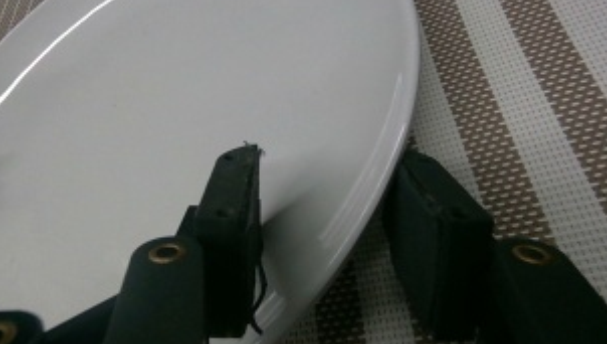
Q: Give me the depth of the surface at (85,23). (in mm)
A: Around 195 millimeters.
Q: Give me the depth of the surface at (121,174). (in mm)
A: Around 146 millimeters.
Q: Give me the depth of the surface at (435,266). (in mm)
A: Around 73 millimeters.
Q: Give me the depth of the surface at (396,222). (in mm)
A: Around 87 millimeters.
Q: Give me the depth of the surface at (272,244). (in mm)
A: Around 94 millimeters.
